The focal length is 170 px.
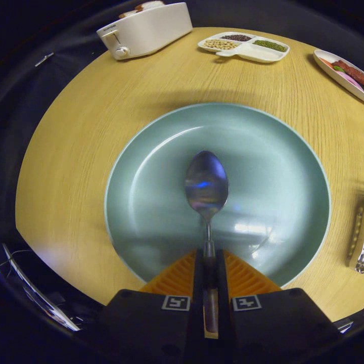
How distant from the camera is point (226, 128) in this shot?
0.504 feet

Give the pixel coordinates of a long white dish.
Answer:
[352, 78]

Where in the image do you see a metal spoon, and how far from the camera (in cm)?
(206, 184), 13.6 cm

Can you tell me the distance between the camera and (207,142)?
15.6 centimetres

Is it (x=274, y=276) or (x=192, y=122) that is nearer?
(x=274, y=276)

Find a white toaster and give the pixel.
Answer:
[144, 29]

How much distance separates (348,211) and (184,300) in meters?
0.19

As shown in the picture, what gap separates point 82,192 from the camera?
0.606ft

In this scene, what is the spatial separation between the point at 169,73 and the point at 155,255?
276 millimetres

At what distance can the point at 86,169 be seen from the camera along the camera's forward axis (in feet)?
0.63

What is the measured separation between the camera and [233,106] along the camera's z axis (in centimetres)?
13.8

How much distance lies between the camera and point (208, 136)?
15.6 cm

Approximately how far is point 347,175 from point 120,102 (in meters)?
0.32

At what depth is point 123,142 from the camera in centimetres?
18.5

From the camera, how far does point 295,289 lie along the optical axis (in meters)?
0.05

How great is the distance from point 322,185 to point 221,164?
9.6 centimetres

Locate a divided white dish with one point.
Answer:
(244, 46)

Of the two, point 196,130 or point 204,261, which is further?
point 196,130

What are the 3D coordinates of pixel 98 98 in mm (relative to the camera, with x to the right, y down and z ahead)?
(-155, -166, 227)

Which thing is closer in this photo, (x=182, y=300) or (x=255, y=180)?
(x=182, y=300)

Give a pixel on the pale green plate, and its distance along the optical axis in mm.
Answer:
(279, 150), 137 mm

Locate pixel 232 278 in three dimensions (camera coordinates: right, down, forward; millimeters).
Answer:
(29, 71, 86)
